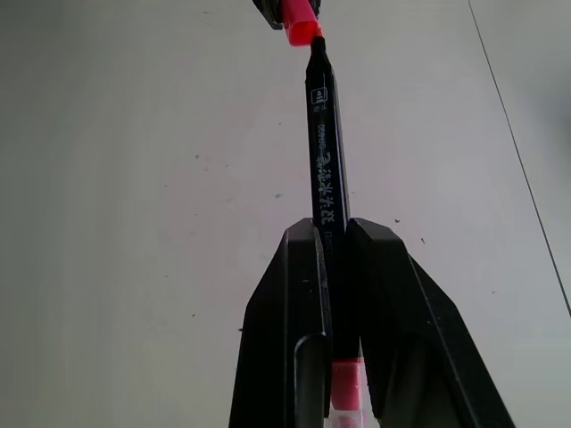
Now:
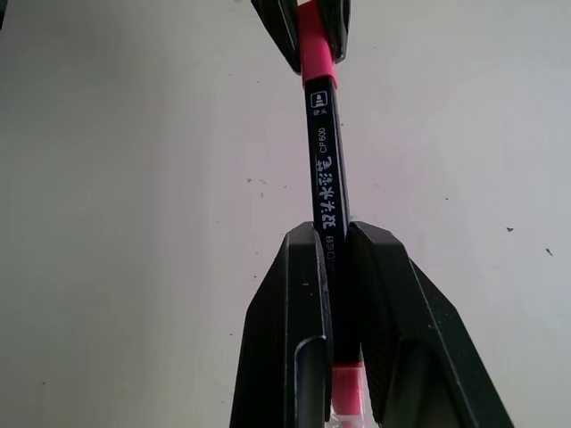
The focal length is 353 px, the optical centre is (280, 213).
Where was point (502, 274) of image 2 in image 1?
hidden
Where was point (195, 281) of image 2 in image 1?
[130, 233]
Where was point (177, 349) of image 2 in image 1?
[106, 286]
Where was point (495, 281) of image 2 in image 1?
hidden
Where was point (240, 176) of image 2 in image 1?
[179, 155]
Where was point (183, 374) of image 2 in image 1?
[109, 306]
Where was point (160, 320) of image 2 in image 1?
[94, 262]
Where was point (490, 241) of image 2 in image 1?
hidden
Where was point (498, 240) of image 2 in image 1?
hidden
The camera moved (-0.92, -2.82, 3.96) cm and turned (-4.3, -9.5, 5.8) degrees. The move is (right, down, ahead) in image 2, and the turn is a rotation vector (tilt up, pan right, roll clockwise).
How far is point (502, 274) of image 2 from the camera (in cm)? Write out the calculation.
Same point in image 1: hidden, so can't triangulate
Depth ~ 16.6 cm
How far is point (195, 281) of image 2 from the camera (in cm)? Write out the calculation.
Same point in image 1: (130, 233)
Lens distortion: small
With the camera's turn undone = (130, 233) rotated by (4.3, 9.5, -5.8) degrees = (197, 217)
Disparity in y = 217 - 281 = -64 px
Pixels from centre = 217 - 213 = 4 px
Depth = (focal length * move down - pixels from centre * move ahead) / disparity = (353 * (-2.82) - 4 * 3.96) / (-64) = (-995.46 - 15.84) / (-64) = -1011.3 / (-64) = 15.8 cm
